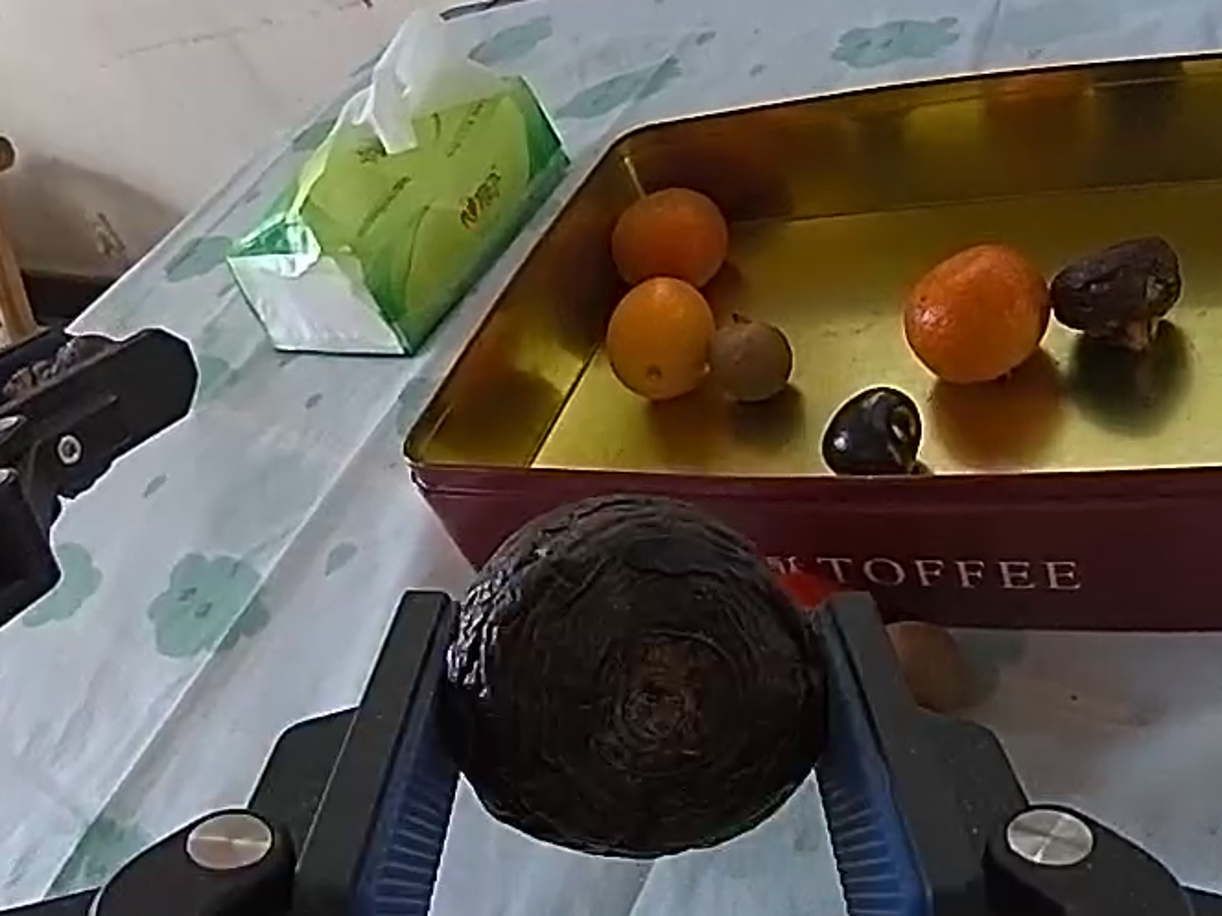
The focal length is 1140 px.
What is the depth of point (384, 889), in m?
0.078
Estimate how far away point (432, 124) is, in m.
0.459
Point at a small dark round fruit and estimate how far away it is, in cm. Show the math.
Location: (636, 682)
Opposite edges: (443, 676), (821, 676)
Apparent size = 821 - 443 = 378 px
Actual size ≈ 3.7 cm
Distance = focal length · actual size / apparent size = 1140 · 3.7 / 378 = 11.2 cm
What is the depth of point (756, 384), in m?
0.337
